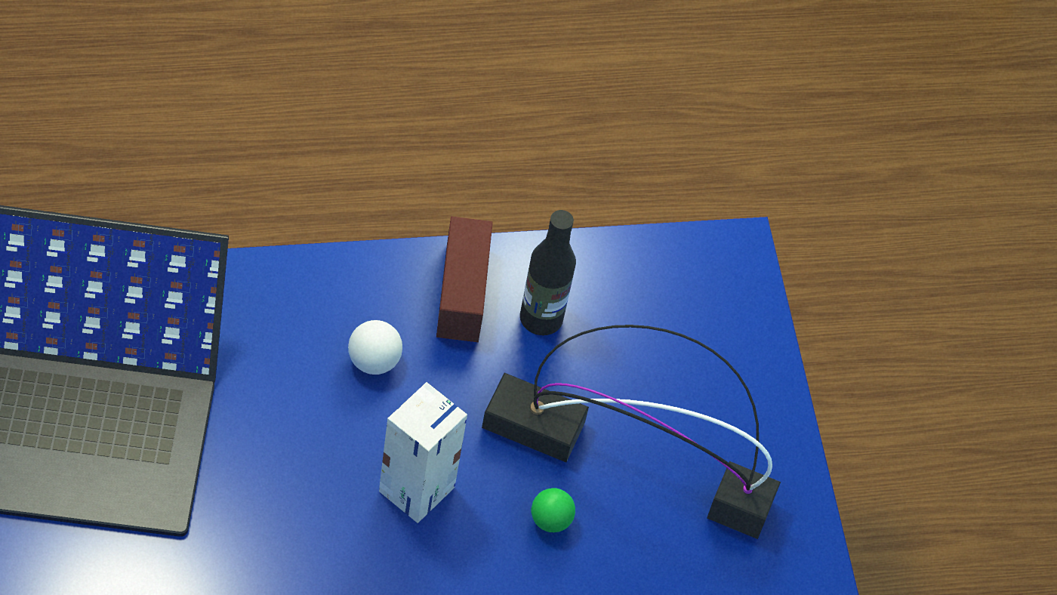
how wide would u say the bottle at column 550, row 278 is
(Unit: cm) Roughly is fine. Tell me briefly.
About 6 centimeters, judging by the image.
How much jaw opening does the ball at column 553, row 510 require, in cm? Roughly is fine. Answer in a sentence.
I'd estimate 5 centimeters.
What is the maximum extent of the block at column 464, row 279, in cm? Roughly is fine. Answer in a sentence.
It measures roughly 17 centimeters.
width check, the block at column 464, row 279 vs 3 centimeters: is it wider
Yep.
